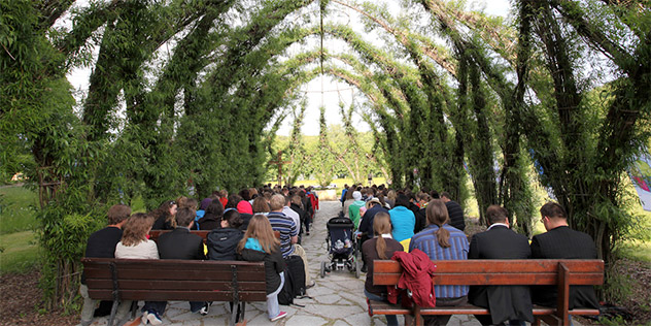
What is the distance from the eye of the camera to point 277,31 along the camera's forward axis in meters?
11.6

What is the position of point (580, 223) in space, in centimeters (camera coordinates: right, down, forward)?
(288, 68, 443)

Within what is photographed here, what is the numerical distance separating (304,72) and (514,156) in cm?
1516

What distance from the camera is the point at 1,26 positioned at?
3.45m

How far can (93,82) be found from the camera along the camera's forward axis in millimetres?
5016

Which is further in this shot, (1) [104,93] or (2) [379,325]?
(1) [104,93]

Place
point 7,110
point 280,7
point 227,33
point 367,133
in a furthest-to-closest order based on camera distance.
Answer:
point 367,133, point 280,7, point 227,33, point 7,110

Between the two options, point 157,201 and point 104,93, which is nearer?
point 104,93

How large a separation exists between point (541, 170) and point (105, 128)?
18.6 feet

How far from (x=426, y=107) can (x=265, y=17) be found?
5.83 m

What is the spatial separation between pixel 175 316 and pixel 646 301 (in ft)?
17.7

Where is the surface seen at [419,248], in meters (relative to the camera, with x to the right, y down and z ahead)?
(0.84, 0.76, 3.48)

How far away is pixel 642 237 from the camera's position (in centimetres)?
428

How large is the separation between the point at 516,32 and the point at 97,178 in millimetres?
6214

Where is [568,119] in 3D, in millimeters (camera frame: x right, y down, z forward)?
(2818, -509, 4547)

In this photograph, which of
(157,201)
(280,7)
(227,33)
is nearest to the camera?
(157,201)

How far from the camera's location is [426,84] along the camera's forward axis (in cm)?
1140

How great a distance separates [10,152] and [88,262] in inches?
49.7

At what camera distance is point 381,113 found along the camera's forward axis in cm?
1969

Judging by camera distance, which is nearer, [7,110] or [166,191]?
[7,110]

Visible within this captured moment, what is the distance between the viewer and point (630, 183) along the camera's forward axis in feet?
13.9

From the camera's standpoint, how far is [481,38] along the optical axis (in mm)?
7266

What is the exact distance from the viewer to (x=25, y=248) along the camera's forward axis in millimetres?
8289
